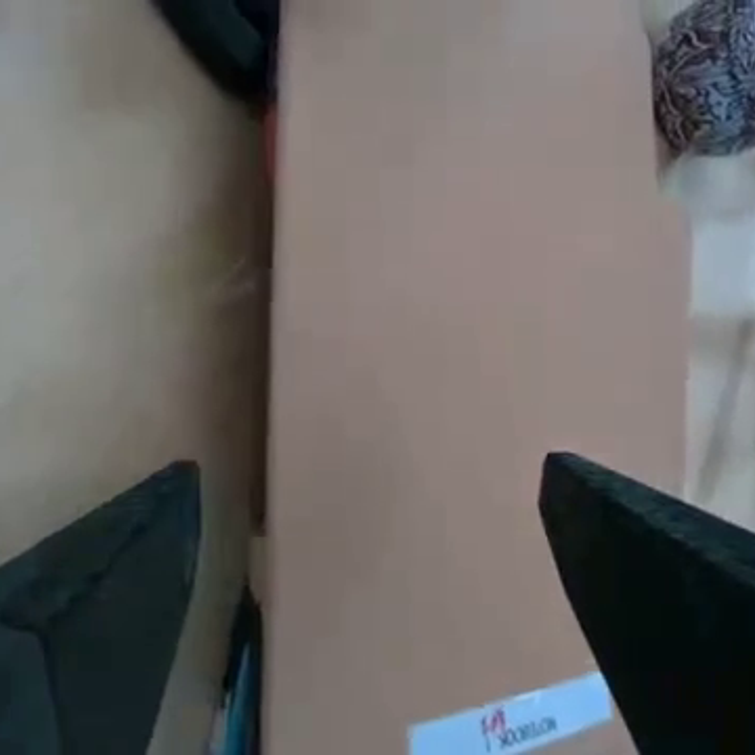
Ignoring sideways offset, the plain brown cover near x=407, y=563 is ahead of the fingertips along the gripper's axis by 2.1 cm.
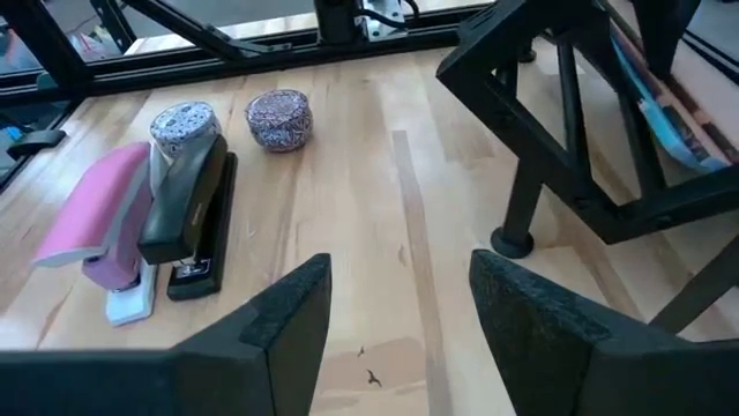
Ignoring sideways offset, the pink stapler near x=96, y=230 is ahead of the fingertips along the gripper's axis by 11.4 cm.
